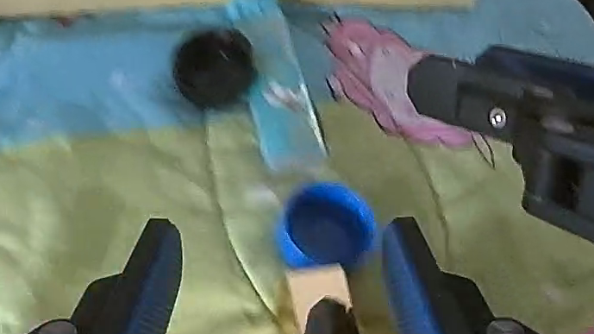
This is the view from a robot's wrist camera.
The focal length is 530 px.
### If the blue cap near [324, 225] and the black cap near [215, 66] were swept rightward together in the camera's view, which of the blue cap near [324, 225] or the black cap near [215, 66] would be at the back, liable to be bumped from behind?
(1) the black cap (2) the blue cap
(1) the black cap

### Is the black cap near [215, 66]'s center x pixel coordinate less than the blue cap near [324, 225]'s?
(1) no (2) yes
(2) yes

